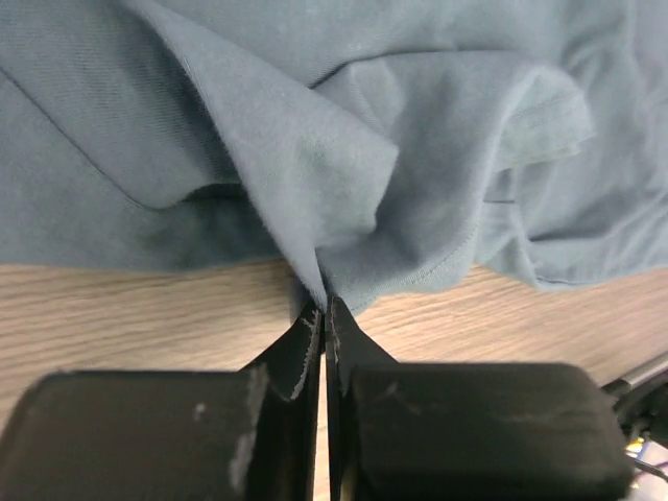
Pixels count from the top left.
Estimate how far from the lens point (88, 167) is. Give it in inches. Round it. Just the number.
4
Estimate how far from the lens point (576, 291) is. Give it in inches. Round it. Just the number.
11
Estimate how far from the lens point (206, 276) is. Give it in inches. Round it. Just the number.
6
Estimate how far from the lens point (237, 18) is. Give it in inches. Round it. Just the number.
5
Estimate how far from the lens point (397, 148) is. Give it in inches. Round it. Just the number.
6
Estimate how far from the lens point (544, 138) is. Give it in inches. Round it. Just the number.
7
